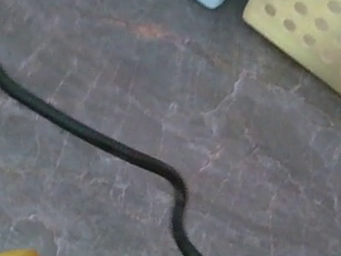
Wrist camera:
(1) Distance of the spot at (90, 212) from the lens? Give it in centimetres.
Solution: 23.0
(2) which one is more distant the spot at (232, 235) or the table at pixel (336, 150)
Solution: table at pixel (336, 150)
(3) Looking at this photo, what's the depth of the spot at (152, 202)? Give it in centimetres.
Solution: 23.9
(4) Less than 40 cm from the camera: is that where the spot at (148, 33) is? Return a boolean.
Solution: true
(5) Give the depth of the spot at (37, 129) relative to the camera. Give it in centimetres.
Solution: 24.4
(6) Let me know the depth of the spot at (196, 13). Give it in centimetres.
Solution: 30.6
